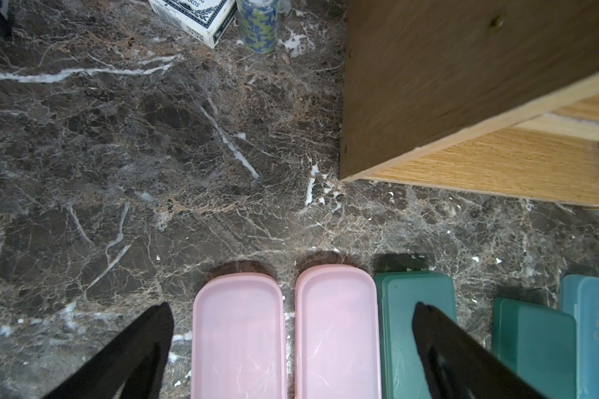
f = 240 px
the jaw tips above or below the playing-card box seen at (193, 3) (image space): below
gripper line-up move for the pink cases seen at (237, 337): 4.9 cm to the left, 10.8 cm down
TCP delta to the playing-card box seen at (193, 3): 10.0 cm to the left, 12.5 cm up, 21.6 cm forward
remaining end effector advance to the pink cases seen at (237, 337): 6.0 cm
